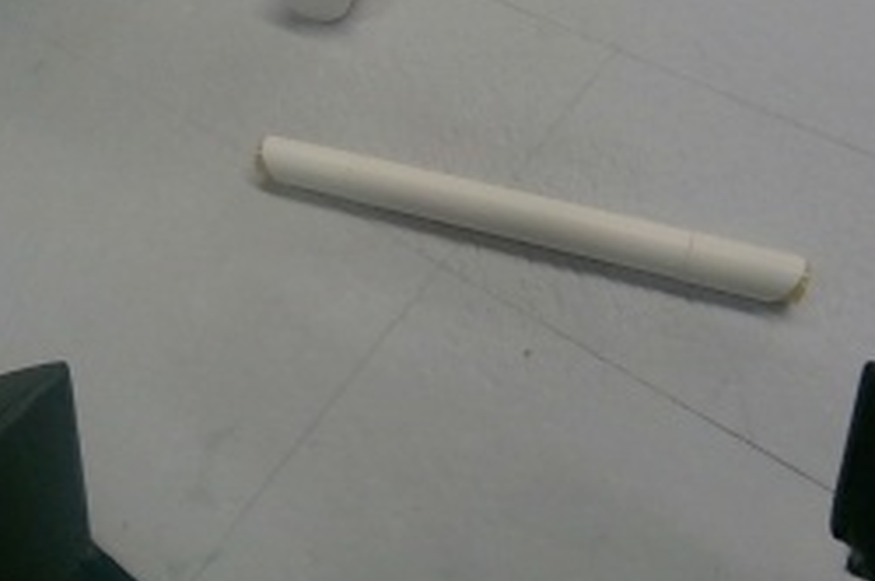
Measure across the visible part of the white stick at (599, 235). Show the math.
Actual size ≈ 14.7 cm
Endpoints: (259, 155), (804, 284)
Size in the image = √((804 - 259)² + (284 - 155)²) = 560 px
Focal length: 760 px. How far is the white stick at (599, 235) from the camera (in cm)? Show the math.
Distance from the camera = focal length × actual size / size in the image = 760 × 14.7 / 560 = 19.9 cm
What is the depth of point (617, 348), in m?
0.191
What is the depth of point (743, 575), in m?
0.165
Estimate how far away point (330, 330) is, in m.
0.203
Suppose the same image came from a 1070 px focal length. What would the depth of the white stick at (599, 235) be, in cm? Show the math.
Distance from the camera = focal length × actual size / size in the image = 1070 × 14.7 / 560 = 28.1 cm
